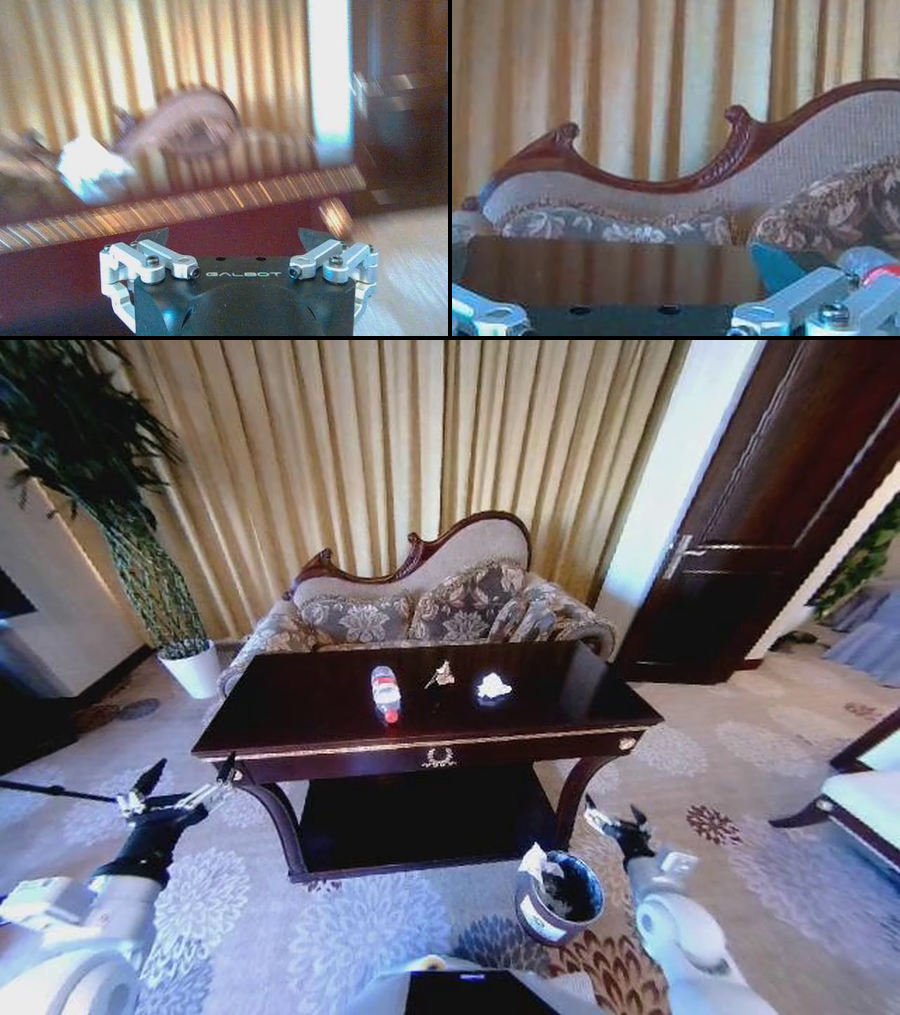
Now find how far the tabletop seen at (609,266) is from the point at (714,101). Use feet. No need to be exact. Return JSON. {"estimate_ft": 6}
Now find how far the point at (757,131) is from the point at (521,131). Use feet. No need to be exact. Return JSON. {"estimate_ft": 3}
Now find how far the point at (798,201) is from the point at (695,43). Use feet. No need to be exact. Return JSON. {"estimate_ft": 3}
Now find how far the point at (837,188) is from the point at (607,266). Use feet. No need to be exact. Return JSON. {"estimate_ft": 4}
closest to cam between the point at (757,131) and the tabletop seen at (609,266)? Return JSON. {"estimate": "tabletop seen at (609,266)"}
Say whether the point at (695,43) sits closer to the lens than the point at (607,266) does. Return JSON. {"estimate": false}
